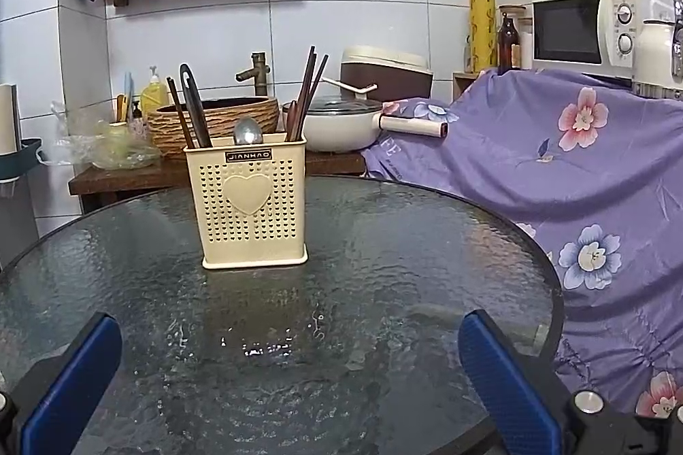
(1) The cream utensil holder at (249, 190) width (centimetres)?
Solution: 13.3
(2) Guess how far the brass tap at (260, 71) is from the lens. Answer in centimetres.
Solution: 136.4
